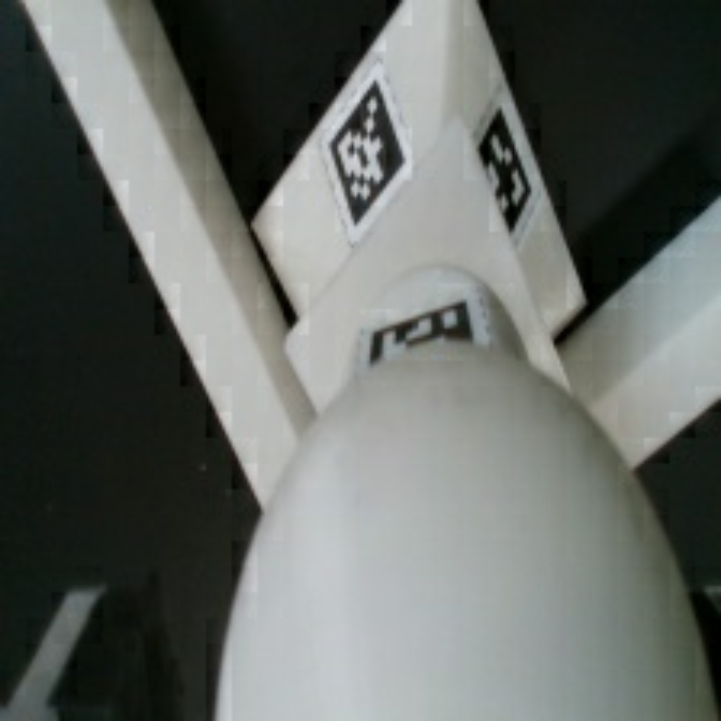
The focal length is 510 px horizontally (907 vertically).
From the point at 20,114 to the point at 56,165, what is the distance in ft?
0.05

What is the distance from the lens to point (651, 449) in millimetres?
170

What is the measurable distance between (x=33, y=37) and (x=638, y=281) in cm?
21.6

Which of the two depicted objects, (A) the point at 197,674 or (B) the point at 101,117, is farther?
(A) the point at 197,674

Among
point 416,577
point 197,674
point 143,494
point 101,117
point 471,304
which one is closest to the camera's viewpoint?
point 416,577

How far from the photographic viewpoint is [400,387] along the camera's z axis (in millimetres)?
73

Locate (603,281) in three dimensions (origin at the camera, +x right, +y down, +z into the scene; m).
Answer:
(0.088, -0.015, 0.190)

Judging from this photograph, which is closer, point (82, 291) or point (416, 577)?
point (416, 577)

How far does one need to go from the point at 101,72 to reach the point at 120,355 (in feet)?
0.25

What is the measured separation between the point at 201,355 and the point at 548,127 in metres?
0.13

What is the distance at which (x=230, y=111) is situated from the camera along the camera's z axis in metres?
0.18

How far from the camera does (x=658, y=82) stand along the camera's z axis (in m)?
0.17

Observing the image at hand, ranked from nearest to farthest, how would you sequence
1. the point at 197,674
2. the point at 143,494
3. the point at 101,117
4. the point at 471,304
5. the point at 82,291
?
the point at 471,304
the point at 101,117
the point at 82,291
the point at 143,494
the point at 197,674

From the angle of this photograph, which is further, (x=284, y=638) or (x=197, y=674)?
(x=197, y=674)

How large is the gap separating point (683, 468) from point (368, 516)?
7.60 inches

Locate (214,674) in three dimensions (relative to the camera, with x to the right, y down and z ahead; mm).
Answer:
(-71, 84, 239)

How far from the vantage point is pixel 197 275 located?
0.521 feet

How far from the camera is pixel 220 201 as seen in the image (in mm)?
164

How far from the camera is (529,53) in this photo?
0.17m

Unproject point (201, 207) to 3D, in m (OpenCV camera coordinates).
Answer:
(-0.050, -0.025, 0.155)

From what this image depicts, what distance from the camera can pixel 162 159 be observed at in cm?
15.1

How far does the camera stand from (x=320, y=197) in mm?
170

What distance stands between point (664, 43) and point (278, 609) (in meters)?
0.17
